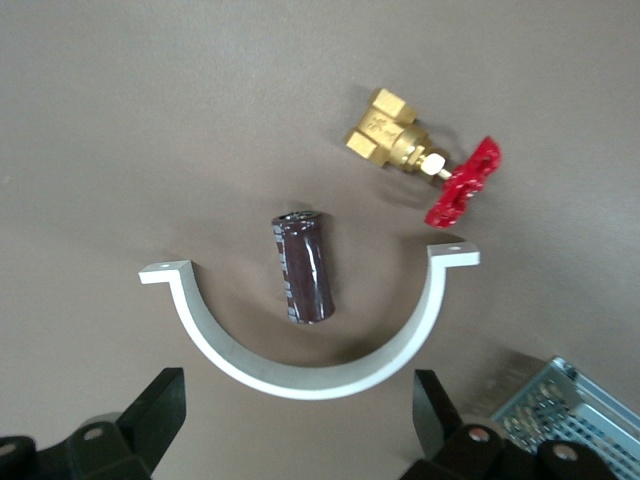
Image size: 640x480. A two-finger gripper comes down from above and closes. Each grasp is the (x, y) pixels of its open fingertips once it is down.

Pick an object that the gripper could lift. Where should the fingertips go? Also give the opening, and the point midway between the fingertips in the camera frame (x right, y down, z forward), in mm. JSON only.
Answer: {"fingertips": [[420, 164], [481, 199]], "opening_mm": 38, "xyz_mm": [68, -33, 207]}

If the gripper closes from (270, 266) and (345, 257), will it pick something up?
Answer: Yes

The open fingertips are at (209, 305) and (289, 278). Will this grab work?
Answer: No

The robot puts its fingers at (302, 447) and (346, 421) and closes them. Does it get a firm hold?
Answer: No

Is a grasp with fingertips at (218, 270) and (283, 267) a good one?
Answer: No

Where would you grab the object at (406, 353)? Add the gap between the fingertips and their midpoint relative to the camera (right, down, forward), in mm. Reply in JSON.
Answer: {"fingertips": [[306, 341], [307, 411]], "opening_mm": 54, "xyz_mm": [-11, 89, 258]}

